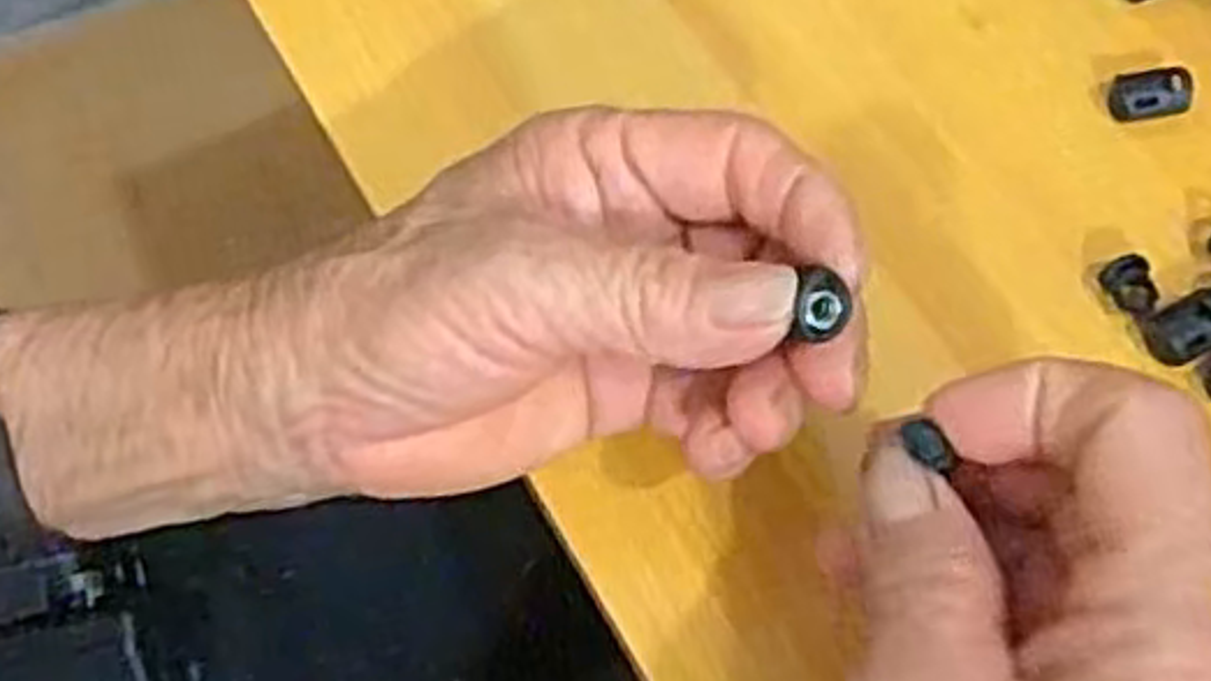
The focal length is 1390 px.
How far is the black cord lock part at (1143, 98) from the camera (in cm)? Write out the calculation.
Endpoints: (1104, 102), (1194, 88)
True size ≈ 2.4 cm
Size in the image = √((1194 − 1104)² + (102 − 88)²) = 91 px
Distance from the camera = focal length × true size ÷ size in the image = 1390 × 2.4 ÷ 91 = 36.7 cm
